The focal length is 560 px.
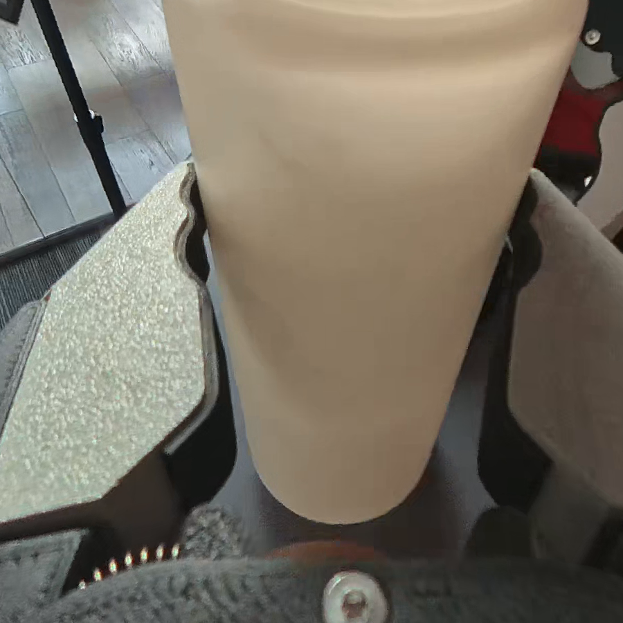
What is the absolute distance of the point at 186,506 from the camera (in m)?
0.078

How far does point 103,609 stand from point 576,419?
0.182 feet

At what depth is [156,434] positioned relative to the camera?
7.4 centimetres

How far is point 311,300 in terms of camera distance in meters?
0.104

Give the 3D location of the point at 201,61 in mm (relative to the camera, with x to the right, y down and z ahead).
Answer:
(-14, -32, 69)

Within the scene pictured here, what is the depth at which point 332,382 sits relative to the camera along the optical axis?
0.131 metres

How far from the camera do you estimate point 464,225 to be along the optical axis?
85 mm

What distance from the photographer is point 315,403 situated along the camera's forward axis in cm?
14.1

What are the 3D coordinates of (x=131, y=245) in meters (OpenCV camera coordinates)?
(-0.032, -0.013, 0.104)

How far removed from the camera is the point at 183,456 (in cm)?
7.4

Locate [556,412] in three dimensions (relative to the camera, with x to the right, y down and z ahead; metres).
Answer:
(0.032, 0.012, 0.072)

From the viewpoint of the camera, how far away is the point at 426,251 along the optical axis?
0.088 meters

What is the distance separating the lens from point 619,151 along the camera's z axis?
0.686 feet
